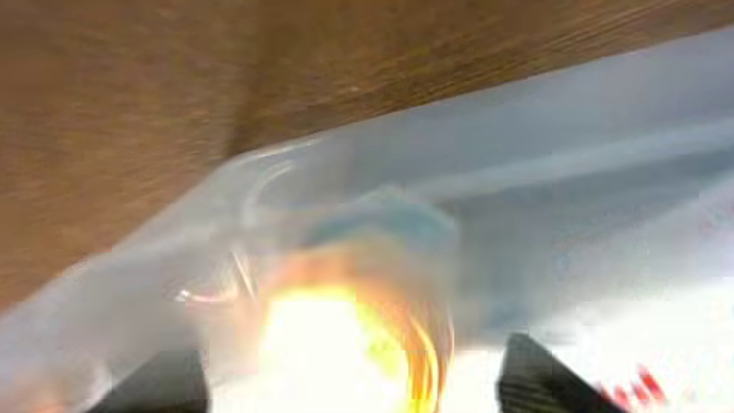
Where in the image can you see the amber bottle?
(344,346)

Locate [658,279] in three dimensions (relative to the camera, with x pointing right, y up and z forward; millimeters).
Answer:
(83, -21, 142)

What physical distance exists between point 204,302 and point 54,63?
0.305 feet

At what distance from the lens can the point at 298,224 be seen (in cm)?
15.7

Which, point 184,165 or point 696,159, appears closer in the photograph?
point 696,159

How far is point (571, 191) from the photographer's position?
0.138 meters

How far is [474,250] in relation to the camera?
149 mm

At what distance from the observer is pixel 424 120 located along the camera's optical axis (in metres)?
0.137

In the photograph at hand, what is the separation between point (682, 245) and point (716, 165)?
24mm

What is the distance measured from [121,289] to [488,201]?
0.451 ft

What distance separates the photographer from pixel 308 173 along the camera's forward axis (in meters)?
0.149

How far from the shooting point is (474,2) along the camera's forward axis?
0.398 feet

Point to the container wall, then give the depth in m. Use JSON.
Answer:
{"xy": [586, 109], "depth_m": 0.128}

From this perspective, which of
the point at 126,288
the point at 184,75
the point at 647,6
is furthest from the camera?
the point at 126,288

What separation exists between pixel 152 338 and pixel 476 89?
15.2 centimetres

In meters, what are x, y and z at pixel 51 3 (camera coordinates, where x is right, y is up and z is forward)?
(-0.096, 0.061, 0.145)

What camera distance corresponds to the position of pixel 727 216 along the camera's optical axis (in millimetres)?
133

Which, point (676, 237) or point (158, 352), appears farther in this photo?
point (158, 352)

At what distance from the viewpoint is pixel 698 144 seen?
0.414ft
